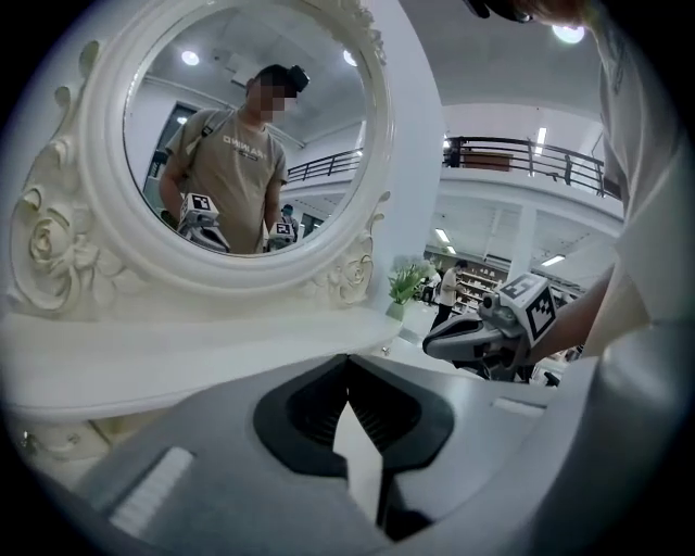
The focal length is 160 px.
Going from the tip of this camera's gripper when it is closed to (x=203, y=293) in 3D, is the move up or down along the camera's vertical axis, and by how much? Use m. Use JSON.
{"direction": "up", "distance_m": 0.030}

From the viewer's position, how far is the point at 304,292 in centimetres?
31.3

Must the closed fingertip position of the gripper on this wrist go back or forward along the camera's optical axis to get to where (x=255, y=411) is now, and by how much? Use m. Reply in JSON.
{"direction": "back", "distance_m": 0.068}

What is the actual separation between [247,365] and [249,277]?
117mm

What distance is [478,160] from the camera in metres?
1.951

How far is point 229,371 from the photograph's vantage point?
13.6cm

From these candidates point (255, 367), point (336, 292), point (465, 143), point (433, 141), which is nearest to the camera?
point (255, 367)

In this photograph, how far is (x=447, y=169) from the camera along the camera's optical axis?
216.5 cm

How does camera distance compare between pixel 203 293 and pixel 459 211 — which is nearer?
pixel 203 293

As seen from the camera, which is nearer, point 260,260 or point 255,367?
point 255,367

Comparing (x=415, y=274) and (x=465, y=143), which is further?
(x=465, y=143)

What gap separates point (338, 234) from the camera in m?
0.319

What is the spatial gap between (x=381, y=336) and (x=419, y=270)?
0.243 metres

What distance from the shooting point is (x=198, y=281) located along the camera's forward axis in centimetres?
16.1

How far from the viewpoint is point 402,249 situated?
1.961ft

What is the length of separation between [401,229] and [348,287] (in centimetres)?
31.2

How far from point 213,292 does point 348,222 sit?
27.2cm

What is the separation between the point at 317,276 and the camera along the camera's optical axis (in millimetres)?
327

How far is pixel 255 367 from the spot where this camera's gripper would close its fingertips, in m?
0.128

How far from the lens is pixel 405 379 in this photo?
0.065 meters

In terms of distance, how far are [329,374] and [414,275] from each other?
446mm

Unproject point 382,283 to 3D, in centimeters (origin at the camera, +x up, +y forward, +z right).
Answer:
(-2.7, 53.3, 12.3)

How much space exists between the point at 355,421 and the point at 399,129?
699 millimetres

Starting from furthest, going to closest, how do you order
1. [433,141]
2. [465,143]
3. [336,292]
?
[465,143]
[433,141]
[336,292]

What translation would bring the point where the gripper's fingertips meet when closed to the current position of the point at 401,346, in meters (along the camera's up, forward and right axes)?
(-0.169, 0.364, 0.165)

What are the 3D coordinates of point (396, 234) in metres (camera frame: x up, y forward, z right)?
(0.141, 0.527, 0.172)

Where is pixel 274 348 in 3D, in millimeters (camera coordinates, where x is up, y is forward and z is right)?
(-97, 200, -96)
